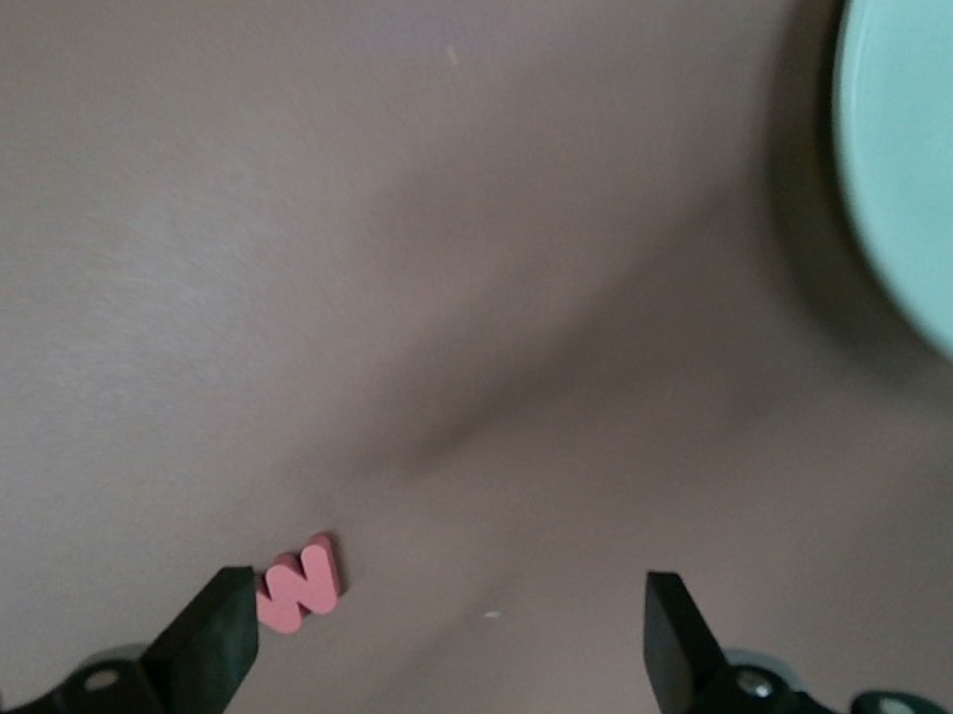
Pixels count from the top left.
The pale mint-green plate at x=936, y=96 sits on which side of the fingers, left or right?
right
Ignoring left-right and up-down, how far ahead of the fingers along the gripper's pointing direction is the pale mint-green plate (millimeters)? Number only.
60
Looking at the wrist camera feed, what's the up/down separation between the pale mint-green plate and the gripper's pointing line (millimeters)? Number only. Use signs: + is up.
133
